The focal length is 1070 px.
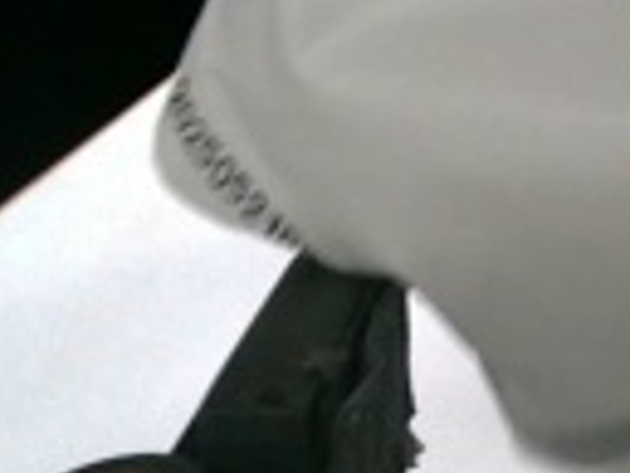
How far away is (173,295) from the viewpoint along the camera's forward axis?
1.082 ft

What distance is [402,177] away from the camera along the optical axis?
9.0cm

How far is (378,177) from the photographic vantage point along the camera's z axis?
0.301 ft

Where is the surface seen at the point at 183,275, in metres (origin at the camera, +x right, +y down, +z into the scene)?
(-0.037, 0.012, 0.336)

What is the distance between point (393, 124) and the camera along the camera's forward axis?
0.09 m

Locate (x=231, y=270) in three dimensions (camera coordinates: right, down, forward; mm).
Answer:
(-23, 10, 329)

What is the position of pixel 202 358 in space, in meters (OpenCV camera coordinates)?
(-0.028, 0.033, 0.295)

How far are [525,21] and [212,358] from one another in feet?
0.71

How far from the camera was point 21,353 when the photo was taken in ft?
1.10

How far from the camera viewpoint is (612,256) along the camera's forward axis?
82 mm

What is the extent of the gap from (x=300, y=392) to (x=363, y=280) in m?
0.02

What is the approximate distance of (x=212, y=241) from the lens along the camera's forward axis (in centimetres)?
34.9

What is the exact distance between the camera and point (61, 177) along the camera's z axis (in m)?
0.44

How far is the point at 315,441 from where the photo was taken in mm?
75
